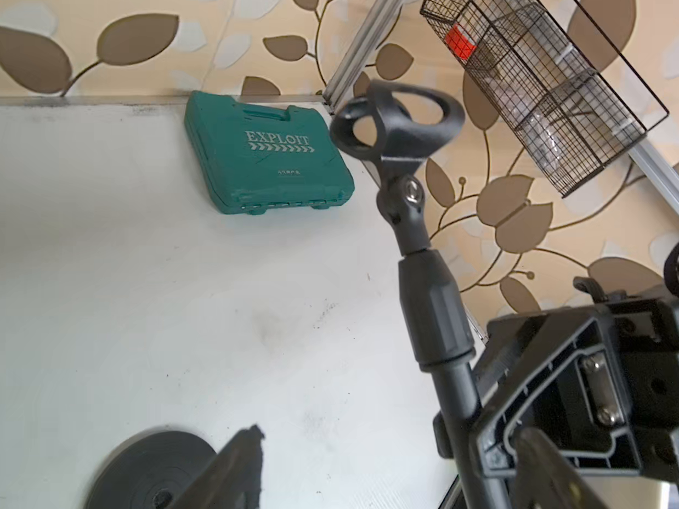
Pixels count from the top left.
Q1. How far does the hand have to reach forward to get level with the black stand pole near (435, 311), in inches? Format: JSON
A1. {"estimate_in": 2.3}

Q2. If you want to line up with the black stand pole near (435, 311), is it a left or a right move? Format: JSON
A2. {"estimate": "right"}

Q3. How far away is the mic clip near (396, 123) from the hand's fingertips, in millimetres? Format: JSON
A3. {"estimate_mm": 116}

